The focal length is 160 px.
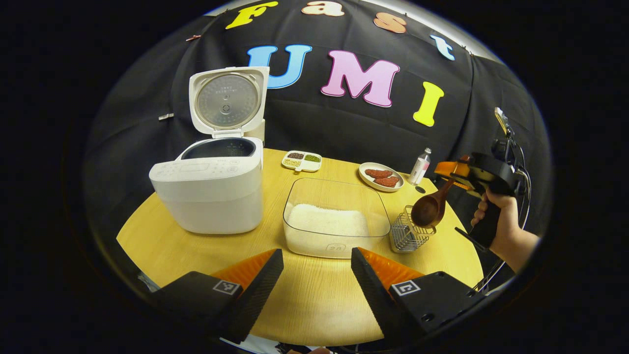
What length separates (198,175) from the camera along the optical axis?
193 mm

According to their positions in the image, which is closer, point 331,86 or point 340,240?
point 340,240

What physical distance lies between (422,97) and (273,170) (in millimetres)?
820

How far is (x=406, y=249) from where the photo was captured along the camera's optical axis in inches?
11.75

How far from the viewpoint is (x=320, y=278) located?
0.819 ft

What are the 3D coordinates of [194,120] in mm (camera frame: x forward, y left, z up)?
(337, 365, 206)

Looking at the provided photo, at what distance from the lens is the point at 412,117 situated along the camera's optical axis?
2.026 feet

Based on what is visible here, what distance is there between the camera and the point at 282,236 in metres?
0.329

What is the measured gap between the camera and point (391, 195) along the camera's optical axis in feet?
1.724

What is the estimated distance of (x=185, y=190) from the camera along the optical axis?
0.187 meters

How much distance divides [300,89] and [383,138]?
48.1 centimetres

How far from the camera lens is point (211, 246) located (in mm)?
261

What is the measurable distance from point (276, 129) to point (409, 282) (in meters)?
0.788

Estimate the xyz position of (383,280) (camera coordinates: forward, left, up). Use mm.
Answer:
(78, -46, -77)

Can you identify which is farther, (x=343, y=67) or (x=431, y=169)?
(x=431, y=169)

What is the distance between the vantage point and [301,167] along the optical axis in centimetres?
58.0

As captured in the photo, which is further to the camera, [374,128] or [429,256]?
[374,128]

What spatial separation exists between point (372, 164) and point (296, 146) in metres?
0.384

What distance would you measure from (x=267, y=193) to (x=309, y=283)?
0.308 m

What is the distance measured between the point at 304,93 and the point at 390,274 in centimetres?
75.9

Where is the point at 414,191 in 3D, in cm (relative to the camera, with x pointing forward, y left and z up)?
(57.5, -42.6, -5.5)

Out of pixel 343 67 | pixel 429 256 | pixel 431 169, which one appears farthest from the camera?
pixel 431 169

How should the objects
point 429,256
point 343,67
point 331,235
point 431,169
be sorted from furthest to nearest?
1. point 431,169
2. point 343,67
3. point 429,256
4. point 331,235
